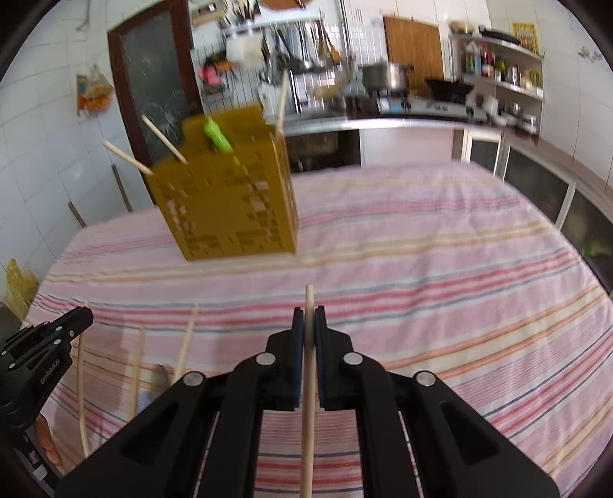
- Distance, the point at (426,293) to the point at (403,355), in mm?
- Approx. 66 millimetres.
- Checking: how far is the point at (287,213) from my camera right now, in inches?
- Approx. 9.5 inches.
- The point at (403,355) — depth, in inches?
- Approx. 6.2 inches.
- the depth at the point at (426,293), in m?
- Approx. 0.194 metres.
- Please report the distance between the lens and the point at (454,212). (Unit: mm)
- Approx. 281 millimetres.
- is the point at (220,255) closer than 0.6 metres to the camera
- Yes.
